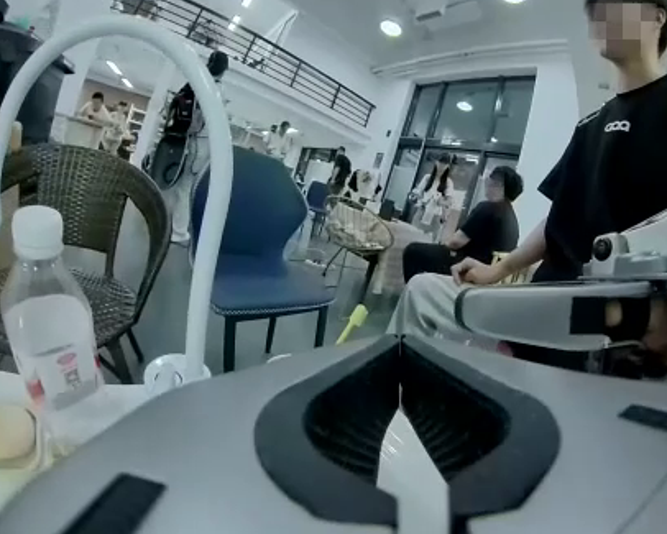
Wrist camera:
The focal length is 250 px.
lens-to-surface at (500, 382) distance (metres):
0.065
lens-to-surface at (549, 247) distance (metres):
0.459
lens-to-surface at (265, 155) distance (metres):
0.942
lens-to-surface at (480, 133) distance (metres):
3.824
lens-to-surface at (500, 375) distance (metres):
0.069
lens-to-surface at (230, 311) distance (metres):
0.618
